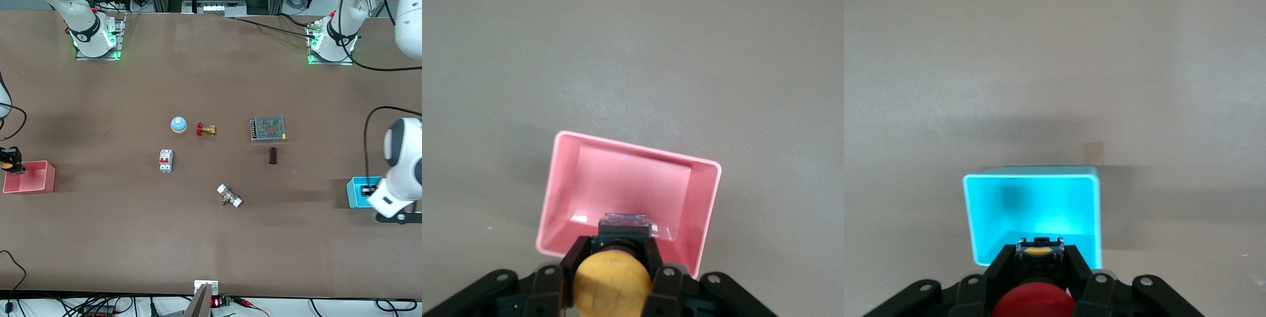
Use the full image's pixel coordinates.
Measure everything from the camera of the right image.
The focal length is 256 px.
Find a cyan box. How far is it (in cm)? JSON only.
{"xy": [1032, 209], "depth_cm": 33.6}
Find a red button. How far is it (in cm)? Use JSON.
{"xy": [1033, 300], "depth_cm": 10.2}
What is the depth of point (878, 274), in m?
0.419
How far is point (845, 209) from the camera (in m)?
0.405
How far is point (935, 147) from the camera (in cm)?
34.8
